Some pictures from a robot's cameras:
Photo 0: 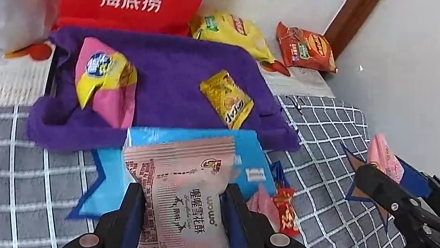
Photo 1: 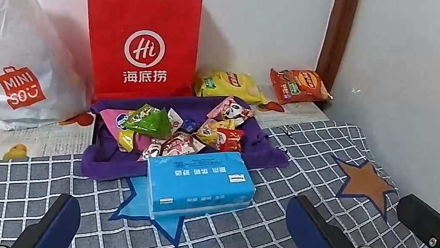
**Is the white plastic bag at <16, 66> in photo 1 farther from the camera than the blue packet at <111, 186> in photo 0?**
yes

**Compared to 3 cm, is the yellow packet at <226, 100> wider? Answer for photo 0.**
yes

